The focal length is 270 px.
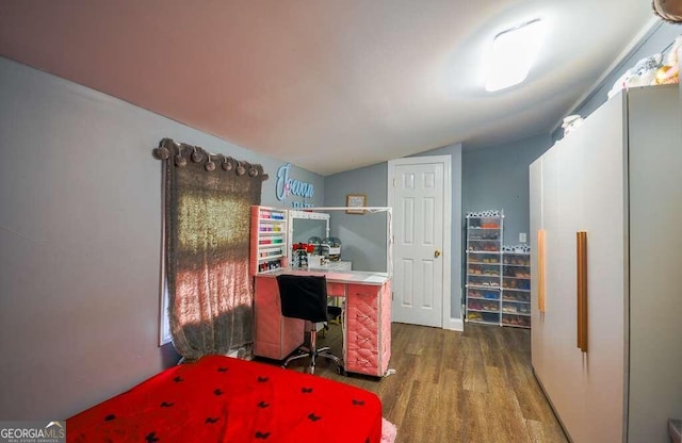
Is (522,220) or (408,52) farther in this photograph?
(522,220)

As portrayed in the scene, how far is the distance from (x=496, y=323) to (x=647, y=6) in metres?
3.55

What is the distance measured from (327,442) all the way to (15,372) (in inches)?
57.3

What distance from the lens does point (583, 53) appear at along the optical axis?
1943 millimetres

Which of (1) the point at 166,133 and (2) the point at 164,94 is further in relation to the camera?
(1) the point at 166,133

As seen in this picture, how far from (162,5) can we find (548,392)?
3.22 metres

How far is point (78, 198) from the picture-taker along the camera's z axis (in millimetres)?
1472

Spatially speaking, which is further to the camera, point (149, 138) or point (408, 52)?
point (149, 138)

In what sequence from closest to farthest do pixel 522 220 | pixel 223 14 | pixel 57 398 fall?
pixel 223 14, pixel 57 398, pixel 522 220

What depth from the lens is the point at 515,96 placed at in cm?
243

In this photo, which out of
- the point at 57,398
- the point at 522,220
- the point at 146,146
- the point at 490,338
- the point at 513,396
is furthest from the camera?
the point at 522,220

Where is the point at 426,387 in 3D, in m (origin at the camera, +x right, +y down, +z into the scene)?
(0.71, 1.37, 2.26)

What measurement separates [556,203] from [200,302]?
270cm

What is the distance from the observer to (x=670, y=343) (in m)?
1.08

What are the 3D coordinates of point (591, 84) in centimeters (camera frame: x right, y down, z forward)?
(231, -126, 251)

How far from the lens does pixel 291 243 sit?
10.3ft

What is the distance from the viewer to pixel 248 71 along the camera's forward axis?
1.53 m

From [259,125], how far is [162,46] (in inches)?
39.4

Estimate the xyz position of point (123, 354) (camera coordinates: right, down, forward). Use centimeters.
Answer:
(-134, 82, 168)

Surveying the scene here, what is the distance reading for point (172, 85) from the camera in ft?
5.13

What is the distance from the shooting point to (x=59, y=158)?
1.40 metres

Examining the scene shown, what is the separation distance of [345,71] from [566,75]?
1.94m

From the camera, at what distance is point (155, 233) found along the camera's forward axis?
1867 mm
